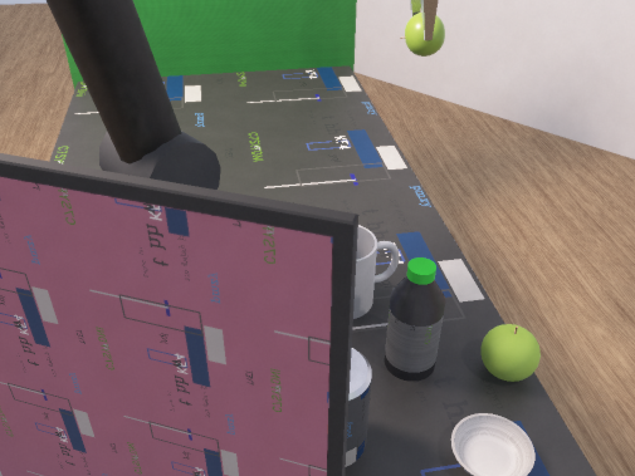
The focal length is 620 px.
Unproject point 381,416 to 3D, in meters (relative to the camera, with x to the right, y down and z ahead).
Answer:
(0.070, 0.195, 0.684)

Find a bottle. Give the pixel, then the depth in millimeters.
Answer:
(414, 323), 670 millimeters

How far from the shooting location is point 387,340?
71.8 cm

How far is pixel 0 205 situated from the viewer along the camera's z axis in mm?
314

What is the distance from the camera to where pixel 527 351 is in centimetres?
69.0

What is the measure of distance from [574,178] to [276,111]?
5.213 feet

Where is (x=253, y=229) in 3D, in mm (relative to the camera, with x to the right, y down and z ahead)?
(-28, -4, 274)

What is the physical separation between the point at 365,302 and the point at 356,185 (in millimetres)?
325

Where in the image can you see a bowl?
[492, 448]

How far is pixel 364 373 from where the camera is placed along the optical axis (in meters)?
0.59

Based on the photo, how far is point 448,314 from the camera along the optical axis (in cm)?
81.5

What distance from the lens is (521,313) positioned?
183.3cm

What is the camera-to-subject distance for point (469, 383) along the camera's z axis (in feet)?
2.37

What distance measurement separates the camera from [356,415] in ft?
1.93
